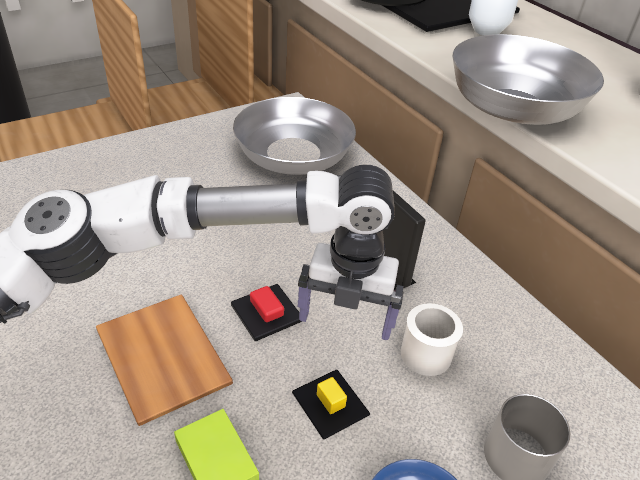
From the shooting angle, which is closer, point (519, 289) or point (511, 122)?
point (519, 289)

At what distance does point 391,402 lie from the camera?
0.974m

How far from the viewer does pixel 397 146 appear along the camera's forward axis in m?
1.740

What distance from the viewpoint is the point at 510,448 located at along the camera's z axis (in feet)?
2.757

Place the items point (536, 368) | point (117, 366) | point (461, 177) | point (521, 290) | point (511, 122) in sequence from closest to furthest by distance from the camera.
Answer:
point (117, 366) < point (536, 368) < point (521, 290) < point (511, 122) < point (461, 177)

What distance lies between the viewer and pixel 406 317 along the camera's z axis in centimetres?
111.3

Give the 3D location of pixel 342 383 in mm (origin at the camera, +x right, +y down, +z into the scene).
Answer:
(37, 238, 991)

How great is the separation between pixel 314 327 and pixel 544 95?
77.7 centimetres

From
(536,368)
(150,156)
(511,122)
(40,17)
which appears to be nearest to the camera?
(536,368)

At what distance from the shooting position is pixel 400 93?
1.690m

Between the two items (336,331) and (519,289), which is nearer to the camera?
(336,331)

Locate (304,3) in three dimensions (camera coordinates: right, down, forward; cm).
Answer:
(-4.9, -74.8, 188.4)

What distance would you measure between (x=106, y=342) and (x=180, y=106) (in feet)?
4.485

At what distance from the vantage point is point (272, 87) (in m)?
2.352

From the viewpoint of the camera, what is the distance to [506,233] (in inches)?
57.67

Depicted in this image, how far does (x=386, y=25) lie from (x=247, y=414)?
116.9 centimetres

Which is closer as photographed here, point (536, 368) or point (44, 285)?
point (44, 285)

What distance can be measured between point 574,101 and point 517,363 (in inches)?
20.93

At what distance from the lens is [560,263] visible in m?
1.346

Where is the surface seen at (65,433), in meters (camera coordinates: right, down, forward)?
(-0.383, 0.291, 0.898)

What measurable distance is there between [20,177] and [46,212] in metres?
0.782

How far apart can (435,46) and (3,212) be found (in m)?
1.119

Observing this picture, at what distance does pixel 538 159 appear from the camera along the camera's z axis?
1275 mm
